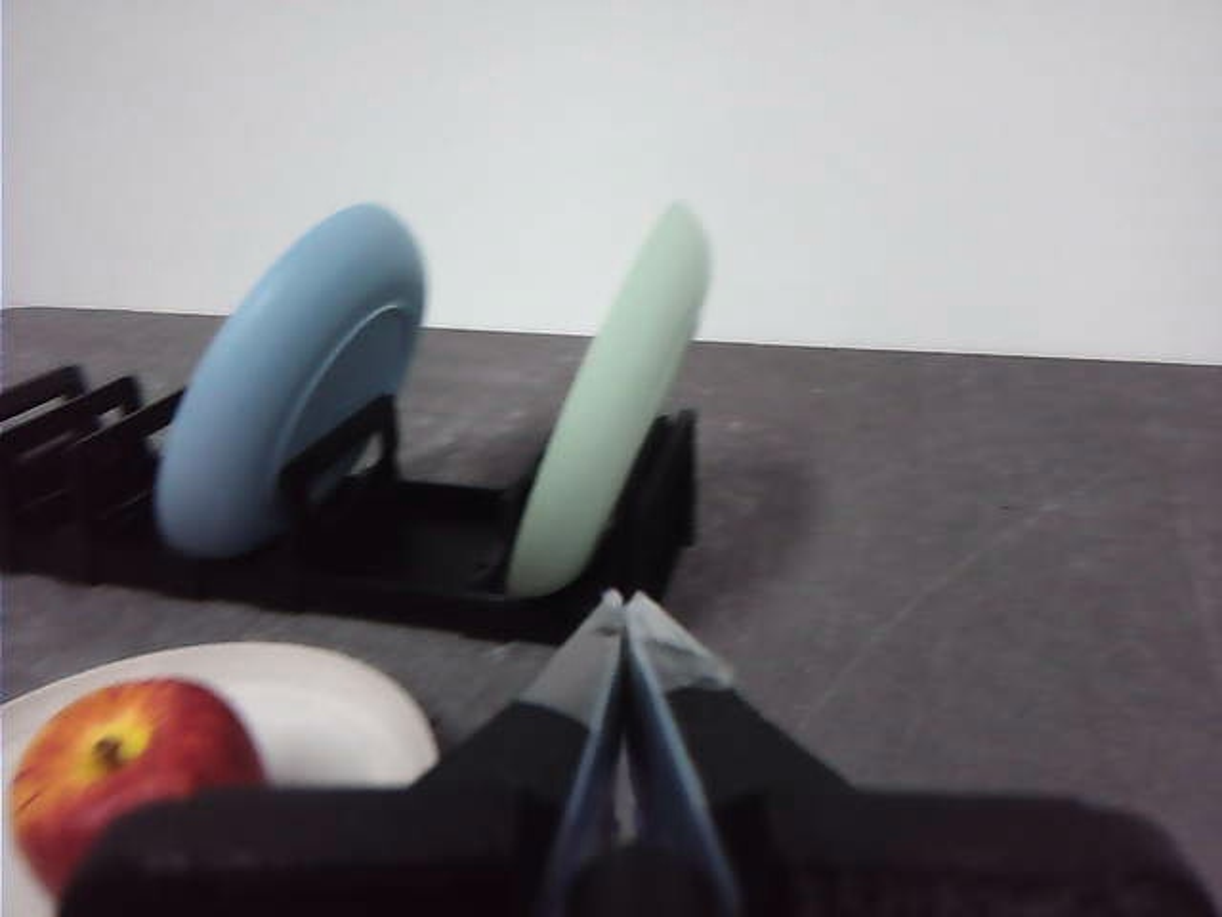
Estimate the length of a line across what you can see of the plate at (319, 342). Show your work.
Real size ≈ 17.5 cm
Edges: (163, 532), (409, 238)
Apparent size = √((409 − 163)² + (532 − 238)²) = 383 px
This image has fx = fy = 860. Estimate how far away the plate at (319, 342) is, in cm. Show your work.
Distance from the camera = focal length × real size / apparent size = 860 × 17.5 / 383 = 39.3 cm
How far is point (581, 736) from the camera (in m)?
0.090
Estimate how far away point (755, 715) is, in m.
0.095
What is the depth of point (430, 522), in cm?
50.2
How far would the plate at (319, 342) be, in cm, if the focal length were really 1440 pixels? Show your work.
Distance from the camera = focal length × real size / apparent size = 1440 × 17.5 / 383 = 65.8 cm
